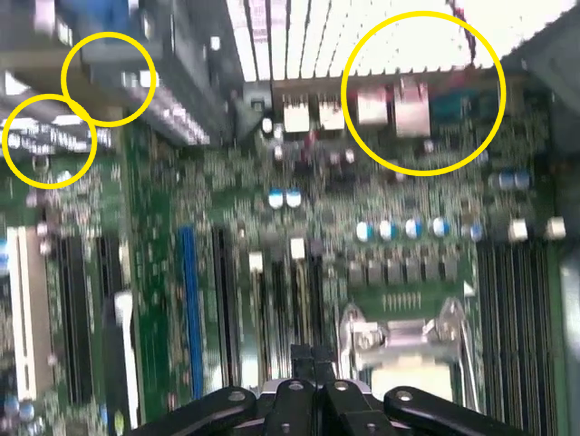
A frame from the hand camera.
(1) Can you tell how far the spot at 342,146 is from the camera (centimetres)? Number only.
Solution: 19.5
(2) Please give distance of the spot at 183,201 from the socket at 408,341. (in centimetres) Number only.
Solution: 14.3
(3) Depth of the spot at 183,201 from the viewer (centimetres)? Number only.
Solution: 19.5
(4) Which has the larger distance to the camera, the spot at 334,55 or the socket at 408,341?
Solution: socket at 408,341
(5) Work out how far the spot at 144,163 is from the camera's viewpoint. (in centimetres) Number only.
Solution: 13.9
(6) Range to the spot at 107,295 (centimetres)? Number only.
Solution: 19.2
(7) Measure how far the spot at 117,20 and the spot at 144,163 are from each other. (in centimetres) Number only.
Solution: 6.4
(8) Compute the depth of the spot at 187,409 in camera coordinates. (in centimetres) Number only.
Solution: 10.0
